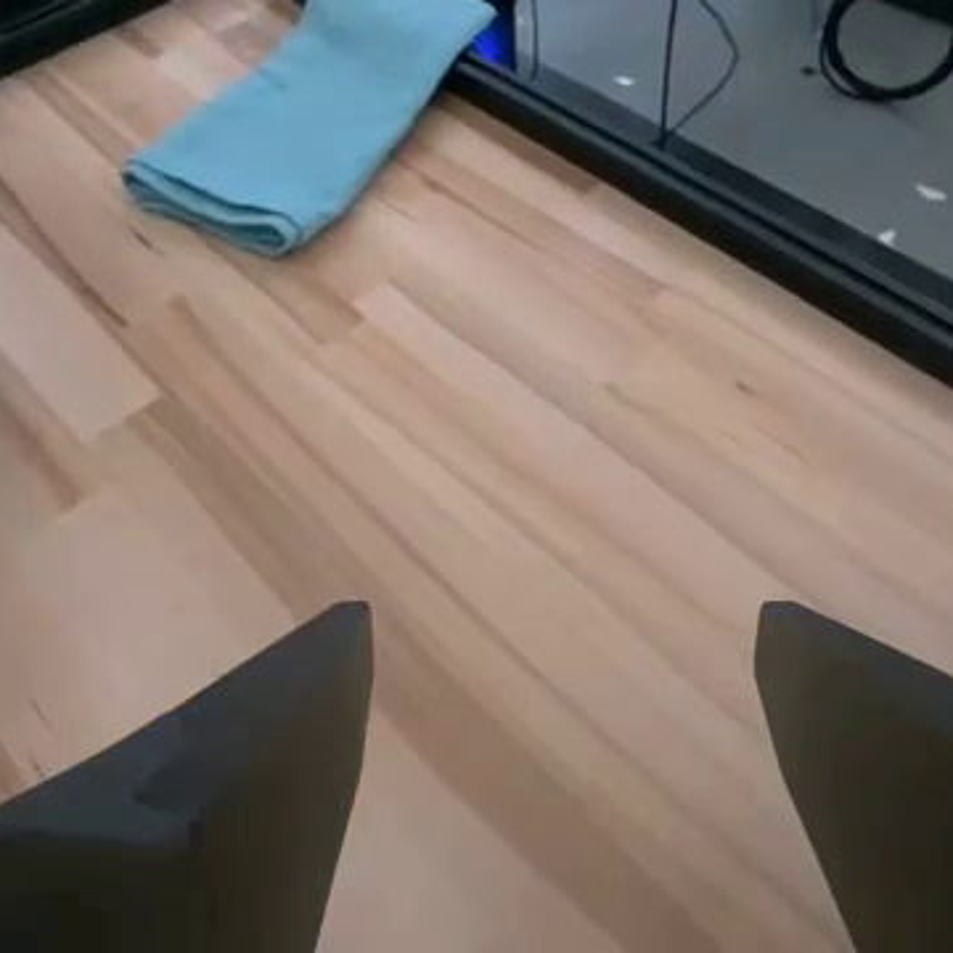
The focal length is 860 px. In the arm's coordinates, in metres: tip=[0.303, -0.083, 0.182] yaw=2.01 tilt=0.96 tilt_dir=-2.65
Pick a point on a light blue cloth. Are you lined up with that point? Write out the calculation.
Light blue cloth: at (266, 162)
Spot straight below the gripper: (575, 893)
Gap right in the picture ≈ -0.151 m
Gap up in the picture ≈ 0.359 m
Picture right, in the arm's axes = (cos(yaw), sin(yaw)) = (cos(2.01), sin(2.01)) = (-0.425, 0.905)
Picture up, in the arm's axes = (-sin(yaw), cos(yaw)) = (-0.905, -0.425)
Move = gap right × picture right + gap up × picture up = -0.151 × (-0.425, 0.905) + 0.359 × (-0.905, -0.425) = (-0.261, -0.289) m
New position = tip + move = (0.303, -0.083) + (-0.261, -0.289) = (0.042, -0.372) m
Distance to move = √((-0.261)² + (-0.289)²) = 0.389 m
Lined up (within 0.02 m)? 0.389 ≥ 0.02, so no
